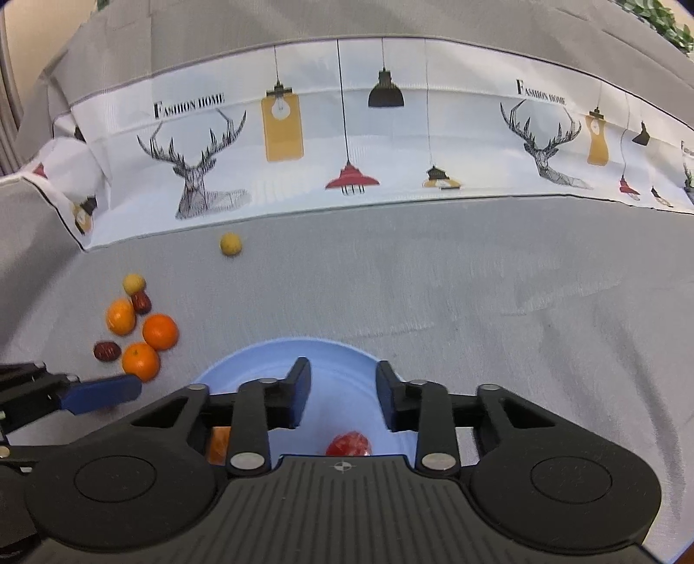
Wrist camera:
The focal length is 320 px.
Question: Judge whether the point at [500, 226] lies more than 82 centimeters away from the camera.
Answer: no

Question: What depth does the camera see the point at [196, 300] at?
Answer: In this image, the depth of the point at [196, 300] is roughly 33.1 centimeters.

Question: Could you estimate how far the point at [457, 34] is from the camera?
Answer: Measured from the camera, the point at [457, 34] is 38.0 centimeters away.

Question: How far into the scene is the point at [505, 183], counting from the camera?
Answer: Seen from the camera, the point at [505, 183] lies at a depth of 46.4 centimeters.

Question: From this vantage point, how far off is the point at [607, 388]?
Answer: The depth of the point at [607, 388] is 22.1 centimeters.

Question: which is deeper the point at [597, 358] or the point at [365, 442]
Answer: Comparing the point at [365, 442] and the point at [597, 358], the more distant object is the point at [597, 358].

